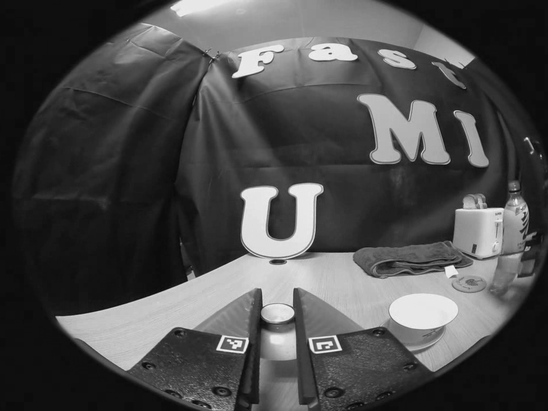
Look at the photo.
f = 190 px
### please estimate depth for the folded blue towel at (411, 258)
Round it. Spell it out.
thirty-four centimetres

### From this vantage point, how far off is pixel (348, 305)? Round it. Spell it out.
twenty-four centimetres

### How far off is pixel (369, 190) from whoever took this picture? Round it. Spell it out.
fifty-six centimetres

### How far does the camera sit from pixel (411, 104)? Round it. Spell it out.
forty-six centimetres

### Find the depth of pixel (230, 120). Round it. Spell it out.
eighty centimetres

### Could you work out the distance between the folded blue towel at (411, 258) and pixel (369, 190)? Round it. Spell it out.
thirty centimetres

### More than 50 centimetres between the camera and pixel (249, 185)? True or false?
true

